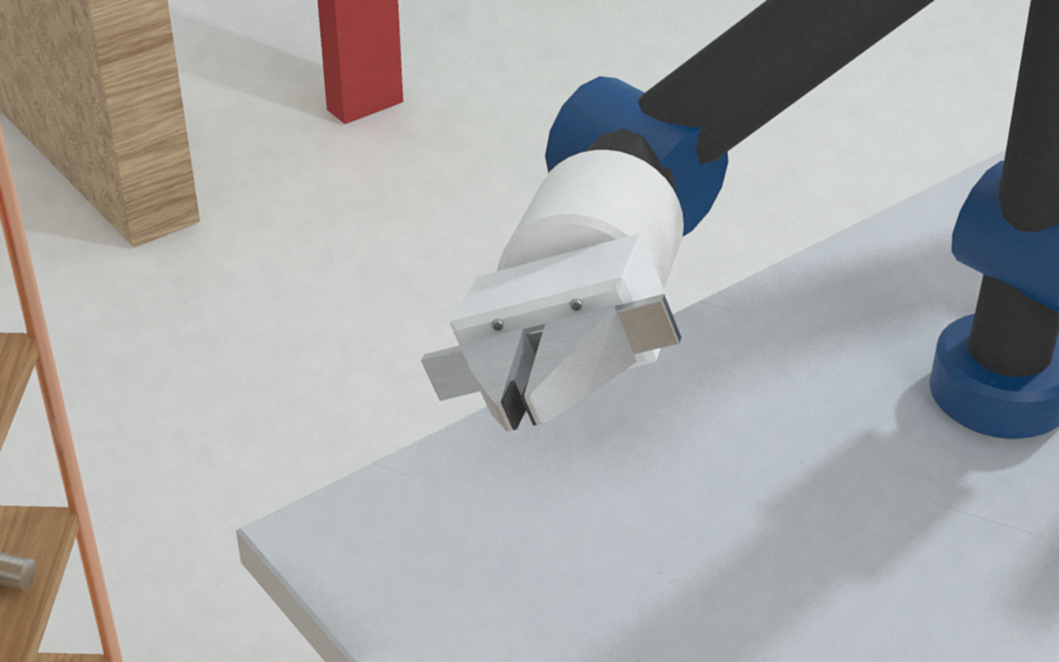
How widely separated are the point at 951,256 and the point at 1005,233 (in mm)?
200

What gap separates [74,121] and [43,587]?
1227mm

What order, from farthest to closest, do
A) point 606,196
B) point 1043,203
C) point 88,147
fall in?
point 88,147, point 1043,203, point 606,196

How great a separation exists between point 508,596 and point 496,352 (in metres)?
0.24

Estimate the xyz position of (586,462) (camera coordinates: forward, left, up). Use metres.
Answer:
(0.933, -0.031, -0.073)

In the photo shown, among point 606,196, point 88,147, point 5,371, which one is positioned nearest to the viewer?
point 606,196

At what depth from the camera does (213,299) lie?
2415mm

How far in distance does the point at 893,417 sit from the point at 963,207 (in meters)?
0.13

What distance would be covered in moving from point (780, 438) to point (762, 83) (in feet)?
0.80

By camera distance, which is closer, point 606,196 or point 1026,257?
point 606,196

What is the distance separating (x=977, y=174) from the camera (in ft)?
3.80

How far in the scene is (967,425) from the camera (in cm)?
95.0

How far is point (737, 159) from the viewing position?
2.70 meters

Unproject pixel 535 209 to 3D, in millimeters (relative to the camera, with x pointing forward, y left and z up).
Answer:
(711, -3, 51)

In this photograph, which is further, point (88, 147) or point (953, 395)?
point (88, 147)

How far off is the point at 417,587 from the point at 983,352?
13.45 inches

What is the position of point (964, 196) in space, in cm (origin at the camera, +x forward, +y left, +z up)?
(113.6, -29.3, 9.1)

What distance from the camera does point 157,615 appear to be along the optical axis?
1.95 meters

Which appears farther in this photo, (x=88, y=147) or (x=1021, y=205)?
(x=88, y=147)

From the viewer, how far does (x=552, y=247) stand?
2.282ft

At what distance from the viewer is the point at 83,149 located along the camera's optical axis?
8.256 ft

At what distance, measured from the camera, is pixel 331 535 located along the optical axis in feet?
2.92

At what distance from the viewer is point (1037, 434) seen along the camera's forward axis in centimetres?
94.5
